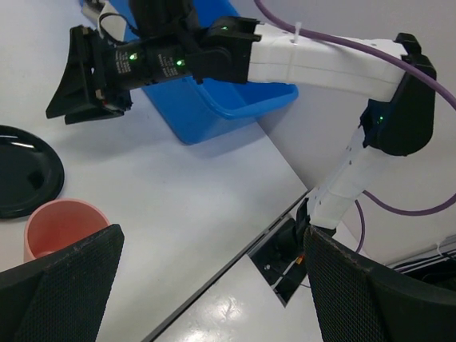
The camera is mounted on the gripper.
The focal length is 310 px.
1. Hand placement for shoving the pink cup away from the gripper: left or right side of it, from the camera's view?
right
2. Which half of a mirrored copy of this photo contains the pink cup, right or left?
right
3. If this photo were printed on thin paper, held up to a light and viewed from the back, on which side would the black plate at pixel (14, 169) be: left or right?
right
